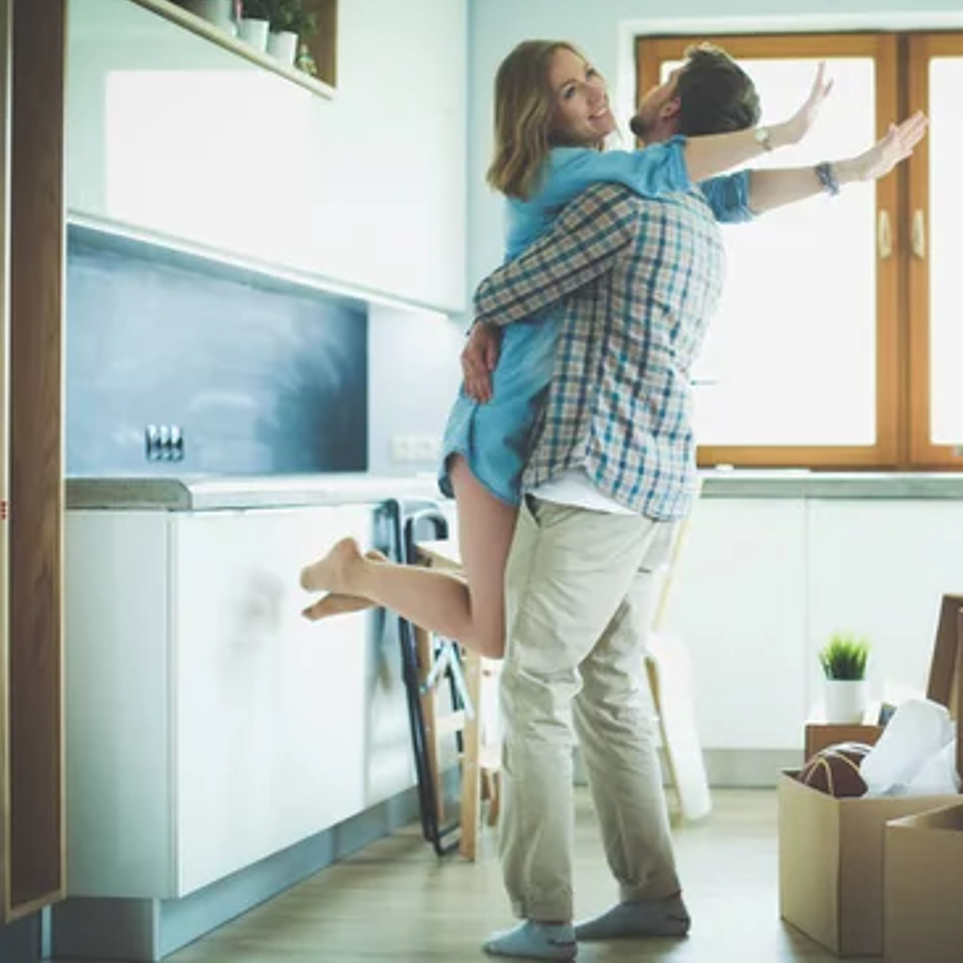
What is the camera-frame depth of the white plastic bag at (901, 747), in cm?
296.3
